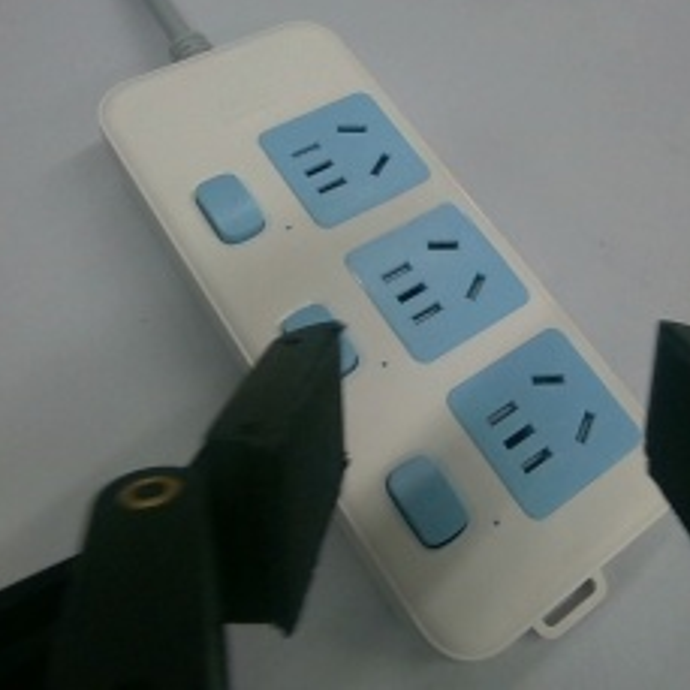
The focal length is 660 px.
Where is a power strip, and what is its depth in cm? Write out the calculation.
Location: (317, 215)
Endpoints: (225, 50), (584, 614)
Apparent size = sqrt((584 - 225)^2 + (614 - 50)^2) = 669 px
True size ≈ 17.8 cm
Depth = focal length * true size / apparent size = 660 * 17.8 / 669 = 17.6 cm
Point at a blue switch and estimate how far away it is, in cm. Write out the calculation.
Location: (420, 486)
Endpoints: (402, 464), (452, 539)
Apparent size = sqrt((452 - 402)^2 + (539 - 464)^2) = 90 px
True size ≈ 1.9 cm
Depth = focal length * true size / apparent size = 660 * 1.9 / 90 = 13.9 cm
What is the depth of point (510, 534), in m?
0.139
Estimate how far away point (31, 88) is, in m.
0.200
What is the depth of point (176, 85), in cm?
17.4
